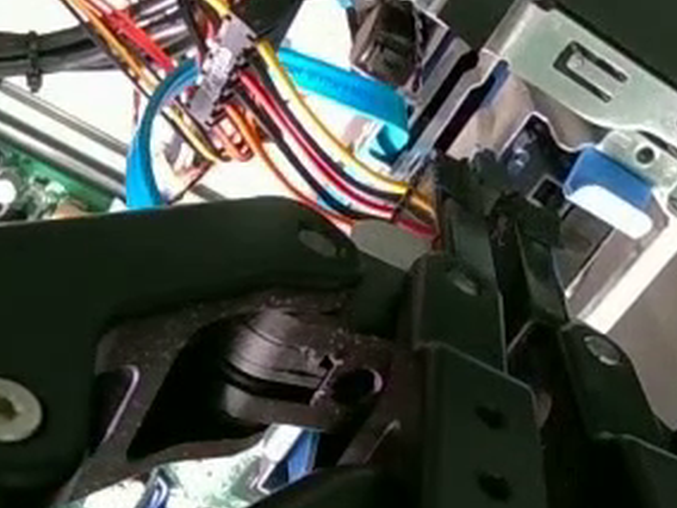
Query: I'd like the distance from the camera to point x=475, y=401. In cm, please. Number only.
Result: 9
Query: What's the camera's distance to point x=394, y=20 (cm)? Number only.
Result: 28
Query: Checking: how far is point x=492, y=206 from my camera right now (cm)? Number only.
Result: 15
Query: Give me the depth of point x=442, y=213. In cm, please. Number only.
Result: 15
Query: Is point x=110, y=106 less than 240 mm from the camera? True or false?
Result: False.
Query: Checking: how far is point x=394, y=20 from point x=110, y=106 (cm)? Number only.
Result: 11
